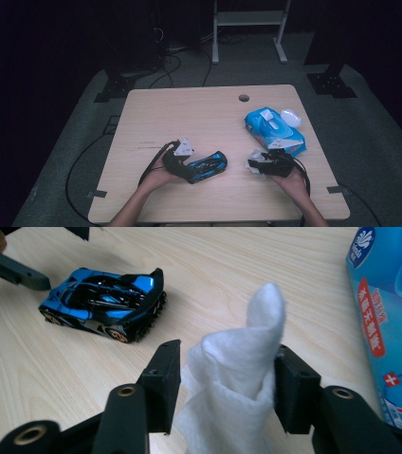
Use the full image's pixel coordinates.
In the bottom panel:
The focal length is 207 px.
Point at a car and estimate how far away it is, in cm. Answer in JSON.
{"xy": [101, 303], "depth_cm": 18.6}
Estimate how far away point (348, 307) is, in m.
0.166
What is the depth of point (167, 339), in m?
0.184
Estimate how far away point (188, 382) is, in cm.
14.1
